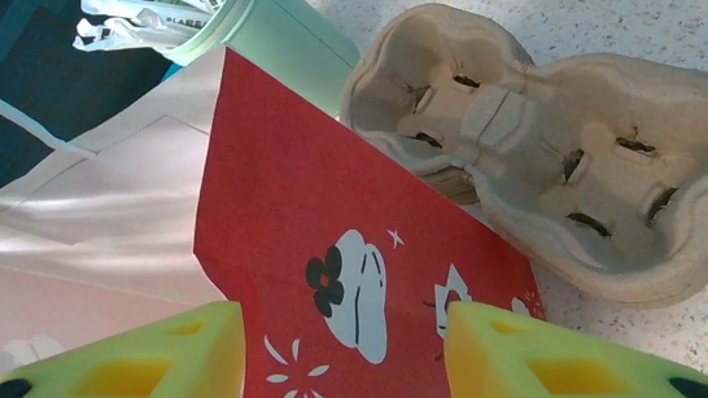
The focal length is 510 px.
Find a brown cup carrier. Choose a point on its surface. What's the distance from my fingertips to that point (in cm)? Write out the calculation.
Where the fingertips would meet: at (344, 326), depth ≈ 9.3 cm
Brown cup carrier: at (603, 163), depth ≈ 26.3 cm
Ahead = object depth - fingertip depth = 26.3 - 9.3 = 17.0 cm
Right of the fingertips ≈ 13.8 cm
Down from the fingertips ≈ -2.1 cm
Total distance = sqrt(ahead^2 + right^2 + down^2) = sqrt(17.0^2 + 13.8^2 + (-2.1)^2) = 22.0 cm
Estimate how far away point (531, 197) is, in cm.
26.4
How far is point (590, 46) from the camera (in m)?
0.349
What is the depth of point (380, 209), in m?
0.164
